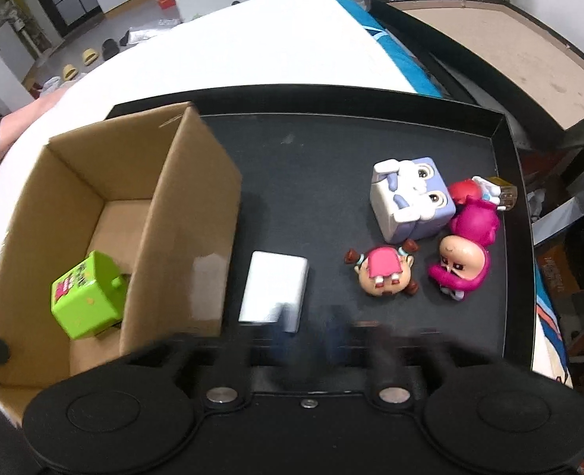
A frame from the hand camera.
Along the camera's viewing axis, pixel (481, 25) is 34.3cm out.
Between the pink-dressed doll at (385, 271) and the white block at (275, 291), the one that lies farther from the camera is the white block.
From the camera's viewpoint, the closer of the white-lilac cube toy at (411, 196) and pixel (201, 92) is the white-lilac cube toy at (411, 196).
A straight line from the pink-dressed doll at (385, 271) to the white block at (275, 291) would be 6.9cm long.
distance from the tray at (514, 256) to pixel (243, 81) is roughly 31.1cm
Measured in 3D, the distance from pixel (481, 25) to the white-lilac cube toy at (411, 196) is 48.3cm.
